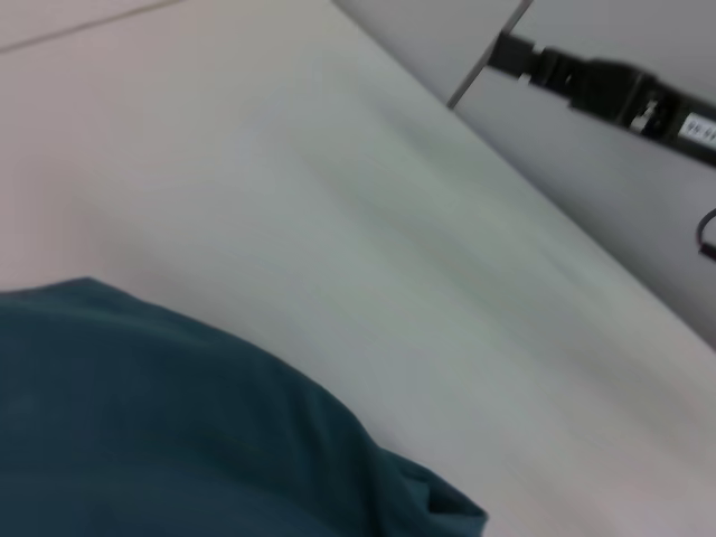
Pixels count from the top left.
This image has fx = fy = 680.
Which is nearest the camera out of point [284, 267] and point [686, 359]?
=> point [284, 267]
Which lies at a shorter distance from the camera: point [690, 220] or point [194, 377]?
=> point [194, 377]
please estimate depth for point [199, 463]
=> 30.6 cm
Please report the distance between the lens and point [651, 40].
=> 46.1 cm
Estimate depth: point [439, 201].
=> 50.2 cm
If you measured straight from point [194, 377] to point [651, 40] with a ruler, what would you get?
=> 37.0 cm
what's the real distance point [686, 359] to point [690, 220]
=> 10.9 cm
